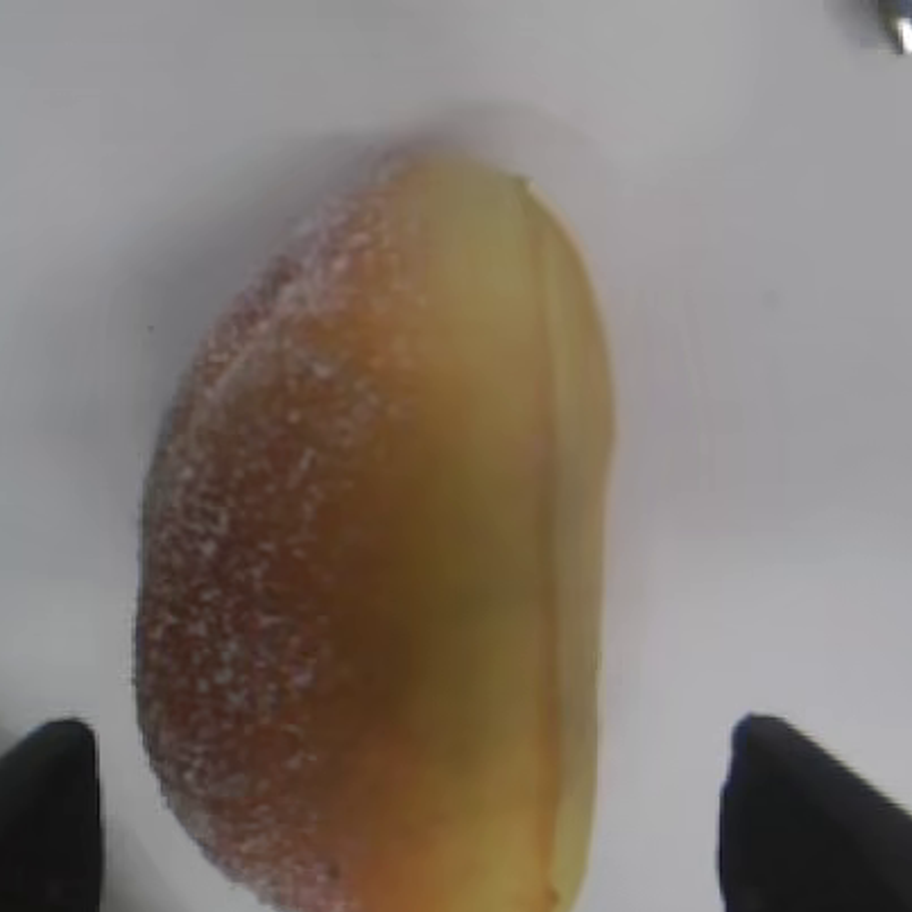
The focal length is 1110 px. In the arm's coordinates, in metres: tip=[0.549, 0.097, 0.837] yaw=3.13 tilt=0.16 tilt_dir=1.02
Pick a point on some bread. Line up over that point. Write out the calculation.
Bread: pixel (379, 555)
Going straight down, the gripper lands at: (417, 740)
Offset right in the image ≈ -0.005 m
Offset up in the image ≈ 0.023 m
Image right, in the arm's axes = (cos(yaw), sin(yaw)) = (cos(3.13), sin(3.13)) = (-1.000, 0.012)
Image up, in the arm's axes = (-sin(yaw), cos(yaw)) = (-0.012, -1.000)
Move = offset right × image right + offset up × image up = -0.005 × (-1.000, 0.012) + 0.023 × (-0.012, -1.000) = (0.005, -0.023) m
Target = tip + move = (0.549, 0.097) + (0.005, -0.023) = (0.554, 0.074) m
Length of the move = √(0.005² + (-0.023)²) = 0.024 m
Lined up already (within 0.02 m)? 0.024 ≥ 0.02, so no
